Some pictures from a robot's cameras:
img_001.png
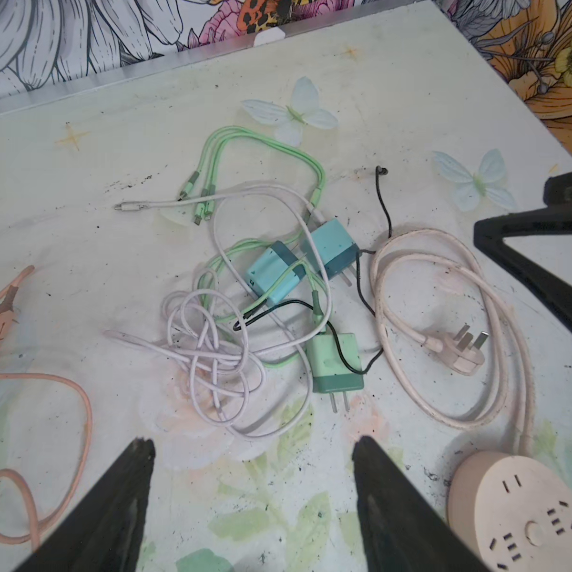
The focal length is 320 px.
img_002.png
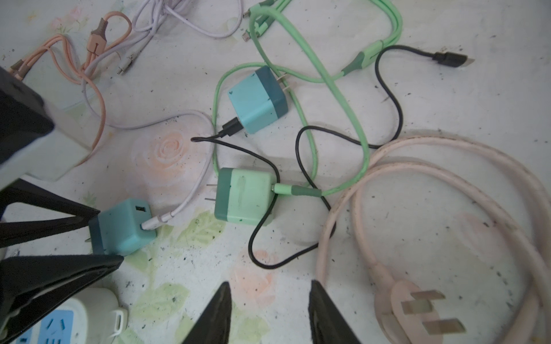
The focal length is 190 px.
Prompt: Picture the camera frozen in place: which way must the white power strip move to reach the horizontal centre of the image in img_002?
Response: Right

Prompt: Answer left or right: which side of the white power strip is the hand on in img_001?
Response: Left

